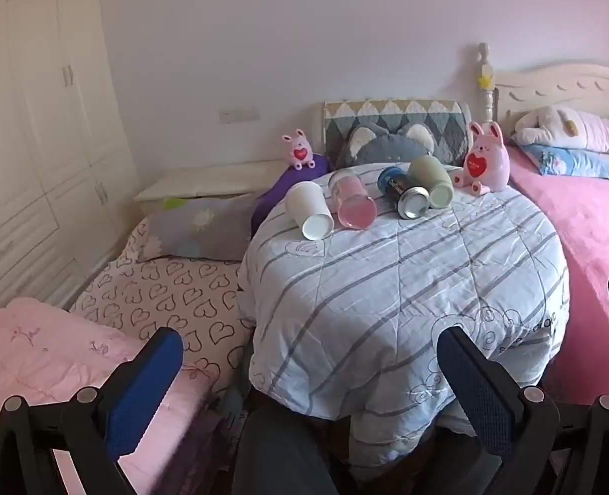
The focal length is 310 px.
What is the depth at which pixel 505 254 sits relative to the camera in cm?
38.7

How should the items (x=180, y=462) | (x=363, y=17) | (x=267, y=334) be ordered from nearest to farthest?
(x=267, y=334)
(x=180, y=462)
(x=363, y=17)

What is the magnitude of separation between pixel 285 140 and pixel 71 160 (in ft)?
4.452

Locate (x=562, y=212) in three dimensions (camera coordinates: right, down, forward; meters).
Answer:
(0.810, -0.106, 0.708)

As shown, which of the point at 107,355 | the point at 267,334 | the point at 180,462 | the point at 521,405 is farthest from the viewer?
the point at 107,355

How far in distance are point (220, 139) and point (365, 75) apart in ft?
3.001

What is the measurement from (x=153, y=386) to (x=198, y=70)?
1.843 m

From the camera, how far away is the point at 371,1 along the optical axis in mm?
1081

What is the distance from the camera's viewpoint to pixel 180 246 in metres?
1.290

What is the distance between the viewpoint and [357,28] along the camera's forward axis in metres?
1.183

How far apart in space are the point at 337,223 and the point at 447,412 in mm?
369

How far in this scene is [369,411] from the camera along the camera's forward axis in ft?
1.315

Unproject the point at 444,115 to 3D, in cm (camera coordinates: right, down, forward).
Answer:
(62.7, -58.6, 118.2)

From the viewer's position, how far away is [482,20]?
38.13 inches

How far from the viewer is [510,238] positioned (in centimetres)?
41.9

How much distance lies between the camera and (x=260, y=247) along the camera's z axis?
1.709 ft

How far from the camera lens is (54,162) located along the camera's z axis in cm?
128.8

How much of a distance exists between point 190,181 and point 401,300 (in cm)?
158.9

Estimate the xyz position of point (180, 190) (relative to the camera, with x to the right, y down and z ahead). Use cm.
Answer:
(-67.3, -30.5, 155.5)

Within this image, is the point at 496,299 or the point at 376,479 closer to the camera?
the point at 496,299

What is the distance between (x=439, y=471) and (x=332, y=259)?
38.1 cm

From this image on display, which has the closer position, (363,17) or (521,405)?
(521,405)
